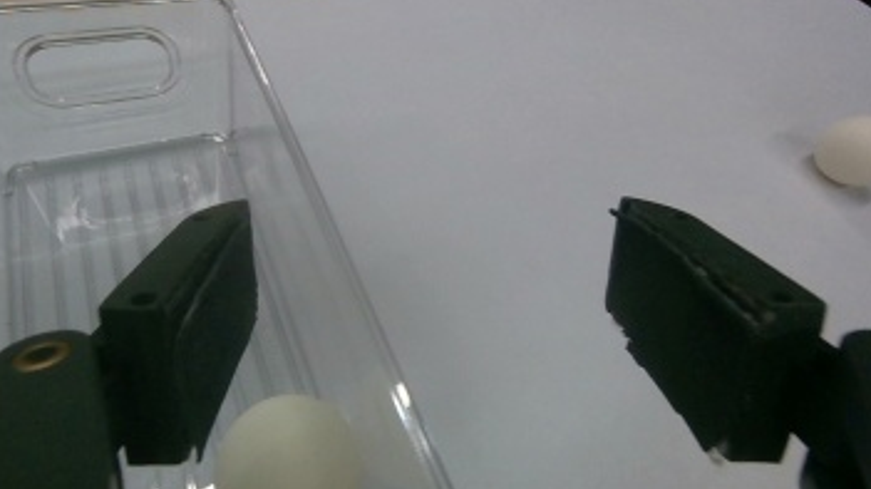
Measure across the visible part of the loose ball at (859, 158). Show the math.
Physical span ≈ 3.7 cm
Endpoints: (859, 117), (859, 184)
Apparent span = 184 - 117 = 67 px
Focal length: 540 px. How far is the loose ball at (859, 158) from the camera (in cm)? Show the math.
Distance from the camera = focal length · physical span / apparent span = 540 · 3.7 / 67 = 29.8 cm
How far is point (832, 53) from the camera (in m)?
0.420
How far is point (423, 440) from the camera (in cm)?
18.4
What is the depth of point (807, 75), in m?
0.391
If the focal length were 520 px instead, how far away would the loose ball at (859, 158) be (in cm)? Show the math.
Distance from the camera = focal length · physical span / apparent span = 520 · 3.7 / 67 = 28.7 cm
